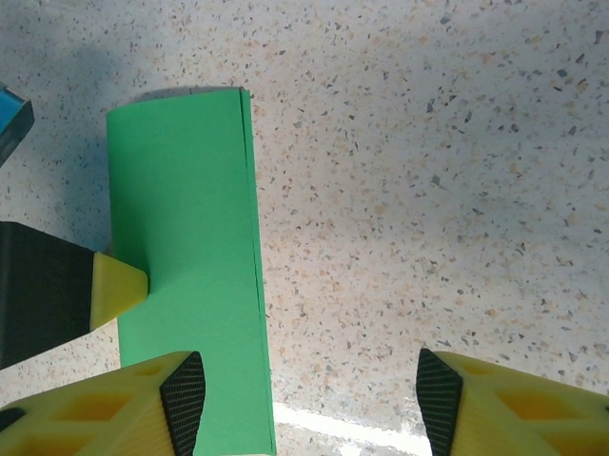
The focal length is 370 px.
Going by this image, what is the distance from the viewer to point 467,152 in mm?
152

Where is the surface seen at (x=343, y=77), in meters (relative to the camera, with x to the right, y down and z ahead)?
(0.017, -0.073, 0.175)

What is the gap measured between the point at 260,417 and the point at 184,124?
162 millimetres

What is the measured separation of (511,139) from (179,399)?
0.479 feet

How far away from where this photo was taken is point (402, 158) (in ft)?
0.535

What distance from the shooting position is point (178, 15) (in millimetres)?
217

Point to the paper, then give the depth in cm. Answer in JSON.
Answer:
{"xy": [182, 218], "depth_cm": 20.4}

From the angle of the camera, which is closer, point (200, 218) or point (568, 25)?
point (568, 25)

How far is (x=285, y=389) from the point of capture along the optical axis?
0.186 m

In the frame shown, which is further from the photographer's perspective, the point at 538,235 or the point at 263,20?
the point at 263,20

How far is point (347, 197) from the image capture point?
17.3cm

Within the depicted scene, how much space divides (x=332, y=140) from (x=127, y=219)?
0.127 meters

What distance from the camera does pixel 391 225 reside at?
0.165 metres

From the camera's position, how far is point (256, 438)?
192 mm

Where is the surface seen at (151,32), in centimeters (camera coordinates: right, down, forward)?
(-9.5, -12.2, 22.6)

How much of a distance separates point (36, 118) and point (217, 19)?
0.170 m

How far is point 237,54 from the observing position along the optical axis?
0.655 feet

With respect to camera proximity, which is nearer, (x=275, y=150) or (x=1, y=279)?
(x=1, y=279)
